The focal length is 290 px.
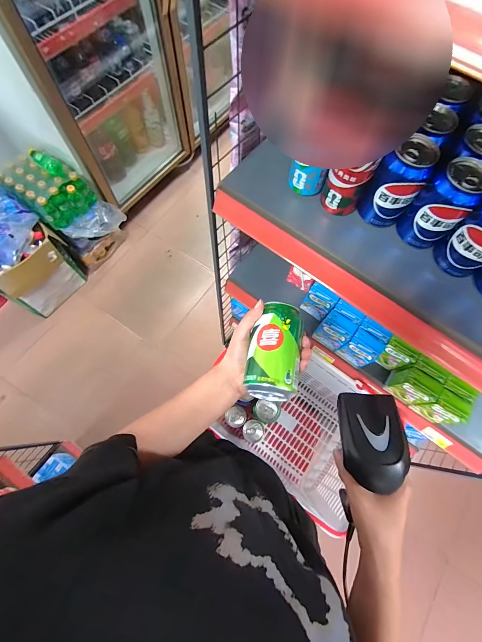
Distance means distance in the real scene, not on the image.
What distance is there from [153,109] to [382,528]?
1.934 m

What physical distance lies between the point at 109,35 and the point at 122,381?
1.500 metres

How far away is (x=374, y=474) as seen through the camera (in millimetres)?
306

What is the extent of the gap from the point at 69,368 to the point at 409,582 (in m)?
1.754

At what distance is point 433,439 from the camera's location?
2.285 feet

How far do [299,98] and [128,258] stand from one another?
4.576ft

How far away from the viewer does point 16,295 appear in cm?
129.5

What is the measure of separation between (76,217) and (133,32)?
0.872m

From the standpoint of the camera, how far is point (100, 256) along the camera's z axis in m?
1.571

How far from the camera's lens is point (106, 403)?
136.9 cm

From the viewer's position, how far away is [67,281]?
56.56 inches

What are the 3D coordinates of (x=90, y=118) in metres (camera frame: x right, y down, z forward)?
(-0.664, -0.898, 1.290)

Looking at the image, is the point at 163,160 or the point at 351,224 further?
the point at 163,160

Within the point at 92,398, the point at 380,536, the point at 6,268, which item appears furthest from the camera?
the point at 92,398

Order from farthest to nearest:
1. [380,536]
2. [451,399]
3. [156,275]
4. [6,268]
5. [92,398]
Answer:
[156,275]
[92,398]
[6,268]
[451,399]
[380,536]

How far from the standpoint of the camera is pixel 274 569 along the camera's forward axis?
0.250 metres

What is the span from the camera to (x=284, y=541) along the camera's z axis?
0.308 meters

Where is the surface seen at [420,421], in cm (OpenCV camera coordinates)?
(42.1, 23.6, 68.8)

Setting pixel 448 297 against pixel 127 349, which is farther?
pixel 127 349

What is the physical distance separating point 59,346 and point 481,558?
7.012 ft

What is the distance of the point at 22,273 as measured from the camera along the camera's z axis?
1259 millimetres

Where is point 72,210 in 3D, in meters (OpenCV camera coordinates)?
(-0.763, -0.503, 1.333)

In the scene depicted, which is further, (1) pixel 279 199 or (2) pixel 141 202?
(2) pixel 141 202
